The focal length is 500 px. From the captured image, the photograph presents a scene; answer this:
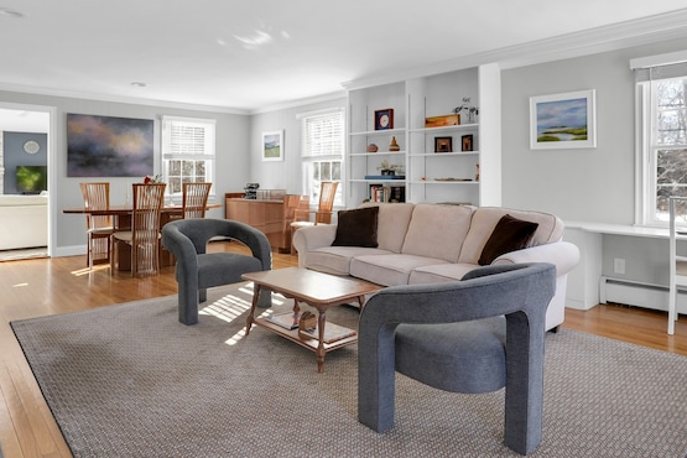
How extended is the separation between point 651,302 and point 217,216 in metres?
7.10

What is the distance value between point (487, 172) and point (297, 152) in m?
3.84

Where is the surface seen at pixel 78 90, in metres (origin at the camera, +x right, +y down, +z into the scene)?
(-3.75, -1.95, 7.29)

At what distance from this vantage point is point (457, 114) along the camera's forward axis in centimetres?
559

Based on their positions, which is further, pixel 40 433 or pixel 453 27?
pixel 453 27

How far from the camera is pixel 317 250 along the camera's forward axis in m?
4.53

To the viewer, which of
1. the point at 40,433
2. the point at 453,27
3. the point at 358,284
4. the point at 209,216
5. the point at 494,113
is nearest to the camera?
the point at 40,433

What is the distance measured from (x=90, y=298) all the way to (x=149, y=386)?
246 cm

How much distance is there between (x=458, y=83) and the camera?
574cm

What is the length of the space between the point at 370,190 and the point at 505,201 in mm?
2016

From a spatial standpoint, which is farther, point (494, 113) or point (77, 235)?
point (77, 235)

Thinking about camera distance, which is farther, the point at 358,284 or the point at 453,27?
the point at 453,27

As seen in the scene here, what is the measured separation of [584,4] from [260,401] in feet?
11.7

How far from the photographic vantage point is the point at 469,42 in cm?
477

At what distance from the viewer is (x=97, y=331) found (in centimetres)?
373

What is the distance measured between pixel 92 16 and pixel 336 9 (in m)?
1.96

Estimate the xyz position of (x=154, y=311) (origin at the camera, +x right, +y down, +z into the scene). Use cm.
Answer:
(-159, 69, 426)

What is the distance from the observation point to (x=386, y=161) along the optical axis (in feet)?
21.8

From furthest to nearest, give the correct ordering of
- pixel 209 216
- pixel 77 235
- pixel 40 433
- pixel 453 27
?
pixel 209 216, pixel 77 235, pixel 453 27, pixel 40 433

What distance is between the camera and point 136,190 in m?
5.71

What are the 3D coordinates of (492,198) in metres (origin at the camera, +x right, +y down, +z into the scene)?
(1.58, -0.32, 5.30)

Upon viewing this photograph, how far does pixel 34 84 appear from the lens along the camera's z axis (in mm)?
6919

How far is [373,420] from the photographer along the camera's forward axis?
7.19 ft
